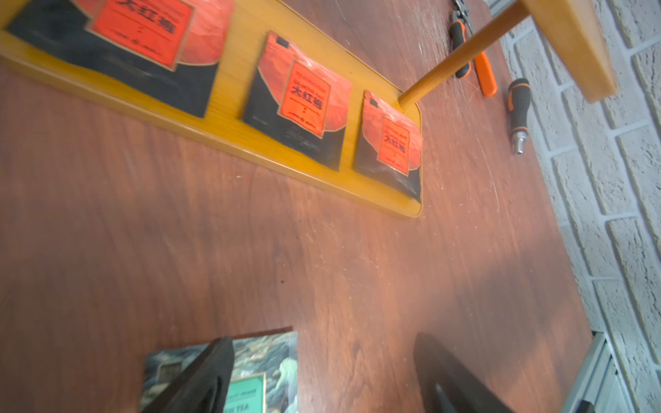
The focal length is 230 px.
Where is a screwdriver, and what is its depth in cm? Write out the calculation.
Pixel: (520, 88)
Opposite edges: (516, 154), (520, 78)
Size in the image = sqrt((520 - 516)^2 + (154 - 78)^2) = 76 px
Actual size ≈ 14.6 cm
Distance = focal length * actual size / size in the image = 230 * 14.6 / 76 = 44.2 cm
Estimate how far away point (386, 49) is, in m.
0.278
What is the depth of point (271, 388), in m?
0.138
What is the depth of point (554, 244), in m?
0.443
